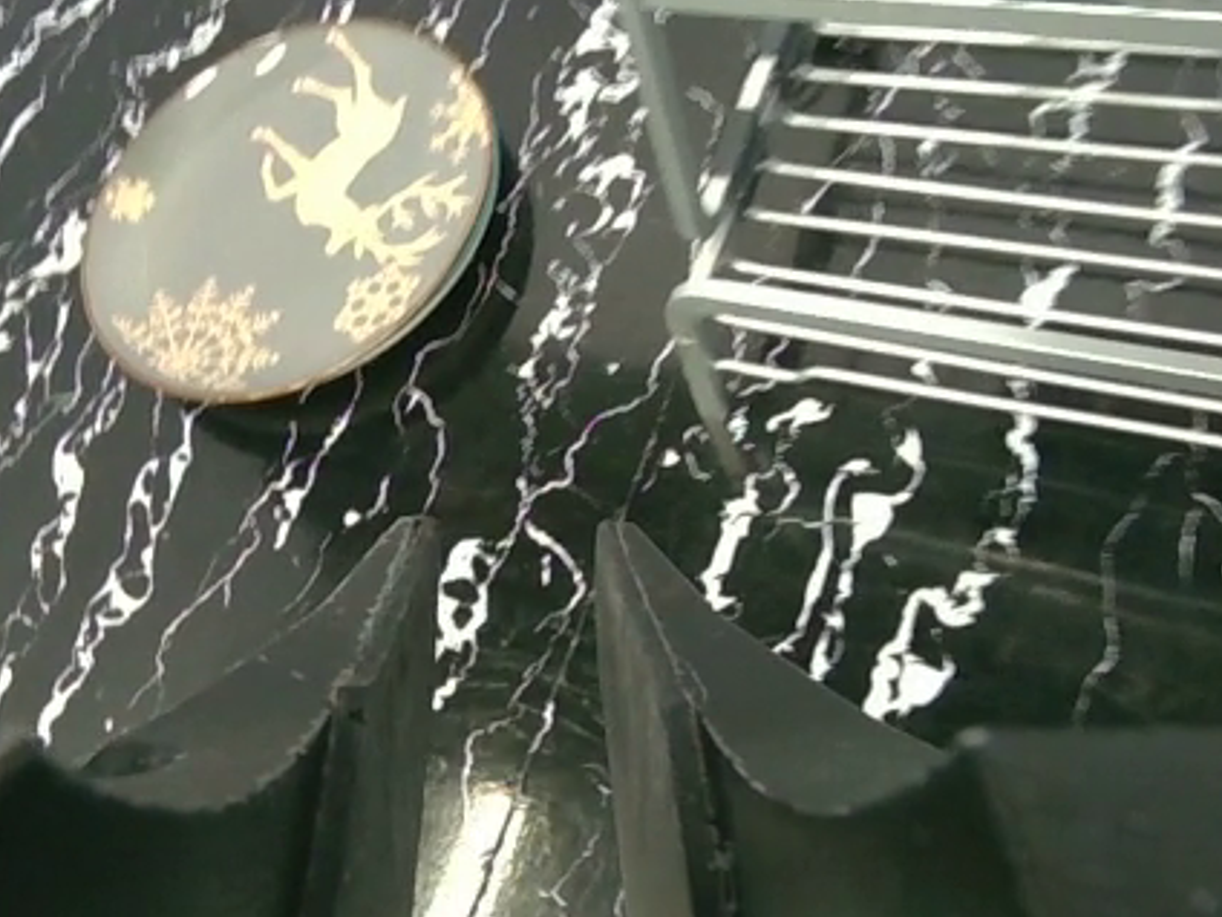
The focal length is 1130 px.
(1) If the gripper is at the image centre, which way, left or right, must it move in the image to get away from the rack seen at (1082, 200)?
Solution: left
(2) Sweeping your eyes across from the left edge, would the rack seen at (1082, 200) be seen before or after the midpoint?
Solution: after
